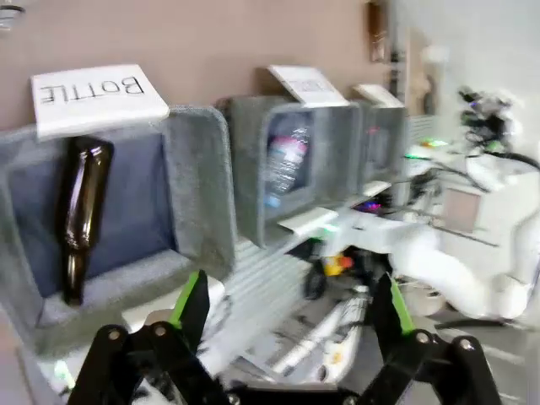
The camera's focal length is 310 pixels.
- deeper object, pixel (327, 34) vs pixel (477, 240): pixel (477, 240)
- more distant of pixel (41, 112) / pixel (92, 265): pixel (92, 265)
- pixel (193, 116) or pixel (418, 11) in front: pixel (193, 116)
- pixel (401, 86) camera range (m): 1.61
